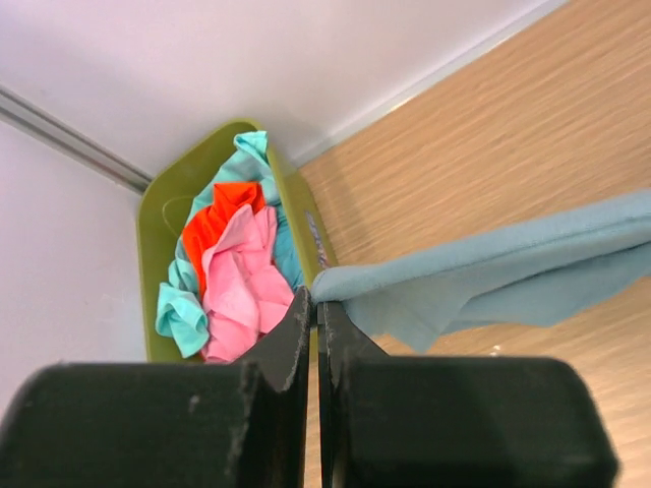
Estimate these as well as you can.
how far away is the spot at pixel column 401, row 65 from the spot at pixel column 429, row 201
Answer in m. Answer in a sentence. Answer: From the spot at pixel column 429, row 201 to the spot at pixel column 401, row 65 it is 0.248 m.
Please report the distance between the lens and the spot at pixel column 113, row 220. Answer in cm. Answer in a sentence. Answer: Along the camera's viewing axis, the spot at pixel column 113, row 220 is 61.6 cm out.
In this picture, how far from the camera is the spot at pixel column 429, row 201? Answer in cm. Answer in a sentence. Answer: The spot at pixel column 429, row 201 lies at roughly 61.2 cm from the camera.
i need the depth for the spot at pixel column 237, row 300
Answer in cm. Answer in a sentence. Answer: The spot at pixel column 237, row 300 has a depth from the camera of 53.8 cm.
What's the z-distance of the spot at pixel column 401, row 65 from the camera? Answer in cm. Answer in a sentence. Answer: The depth of the spot at pixel column 401, row 65 is 67.3 cm.
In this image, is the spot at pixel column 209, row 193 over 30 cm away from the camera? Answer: Yes
